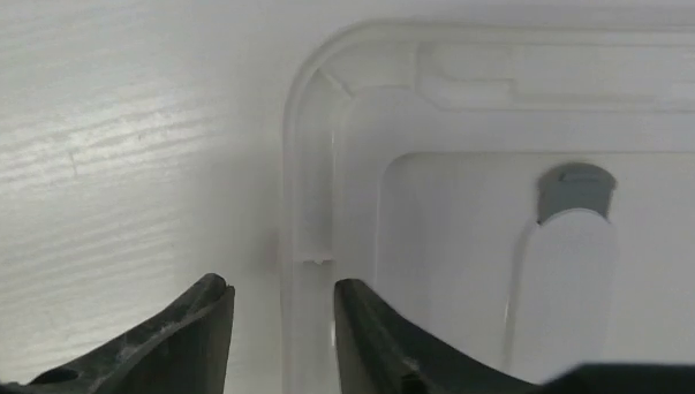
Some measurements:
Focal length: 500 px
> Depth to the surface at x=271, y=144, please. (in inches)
6.8 in.
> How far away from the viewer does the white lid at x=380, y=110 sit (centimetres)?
17.7 cm.
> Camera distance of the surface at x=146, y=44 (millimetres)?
159 mm.
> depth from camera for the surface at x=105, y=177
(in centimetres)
16.3 cm.
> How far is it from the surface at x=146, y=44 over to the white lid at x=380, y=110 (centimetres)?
8.2 cm.
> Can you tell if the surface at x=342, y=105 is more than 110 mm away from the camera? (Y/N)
Y.
